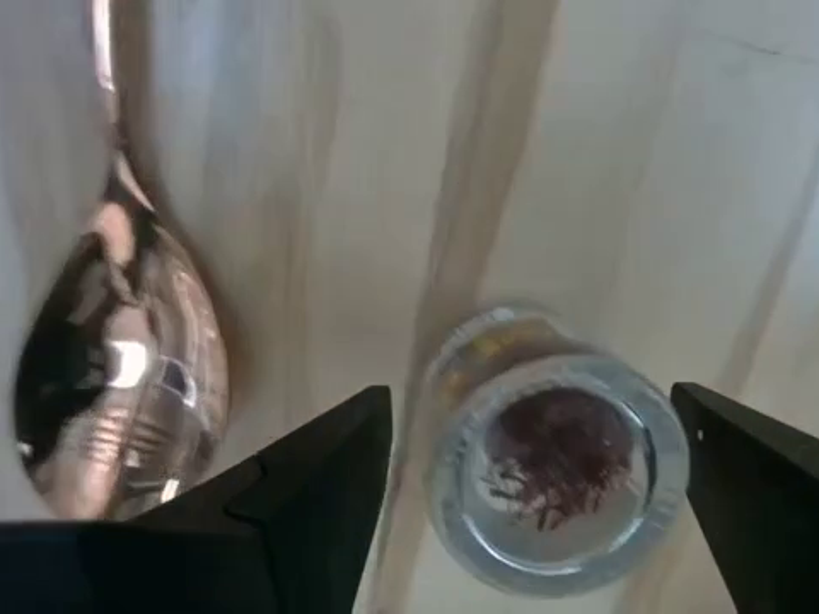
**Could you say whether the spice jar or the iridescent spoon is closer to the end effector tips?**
spice jar

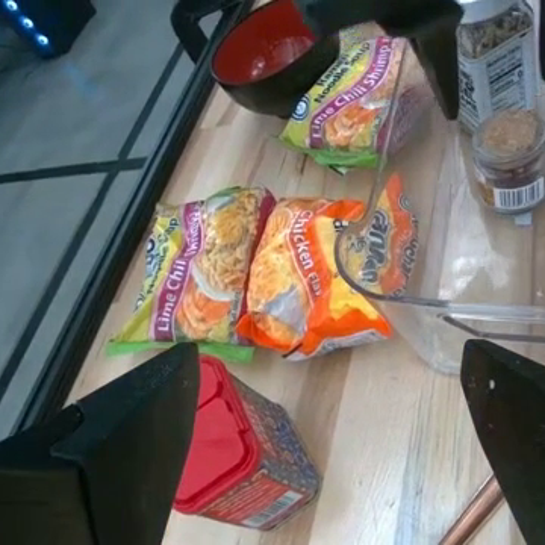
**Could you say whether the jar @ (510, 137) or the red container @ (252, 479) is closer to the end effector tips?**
red container

